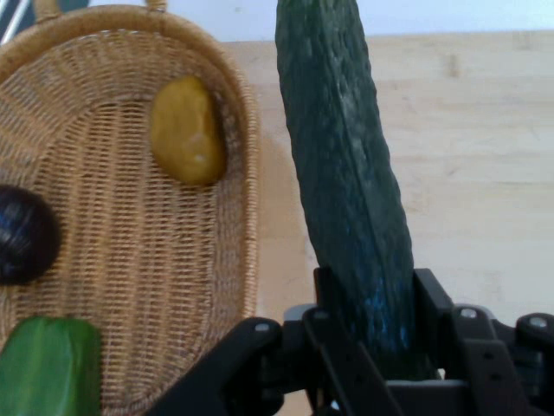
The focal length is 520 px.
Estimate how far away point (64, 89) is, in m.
0.472
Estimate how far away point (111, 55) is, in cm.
46.3
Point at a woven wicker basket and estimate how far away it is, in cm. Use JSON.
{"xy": [154, 264], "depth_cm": 43.3}
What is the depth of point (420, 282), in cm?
16.3
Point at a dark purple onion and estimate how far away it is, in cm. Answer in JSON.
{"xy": [29, 227], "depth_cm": 39.1}
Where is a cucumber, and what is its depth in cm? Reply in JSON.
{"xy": [358, 231], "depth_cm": 16.6}
